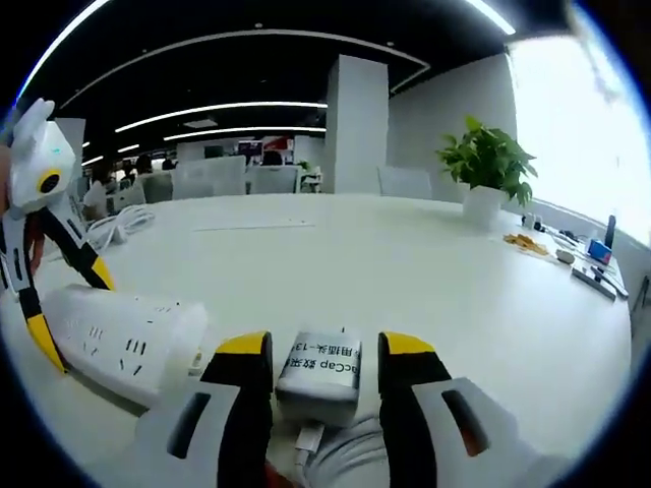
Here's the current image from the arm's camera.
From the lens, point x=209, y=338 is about 0.4 ft away.
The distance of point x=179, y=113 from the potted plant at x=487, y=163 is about 17.2 ft.
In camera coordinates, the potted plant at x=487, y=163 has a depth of 1.5 ft.
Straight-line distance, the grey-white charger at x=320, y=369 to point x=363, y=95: 10.0 ft.
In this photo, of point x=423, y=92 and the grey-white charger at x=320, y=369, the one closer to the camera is the grey-white charger at x=320, y=369.
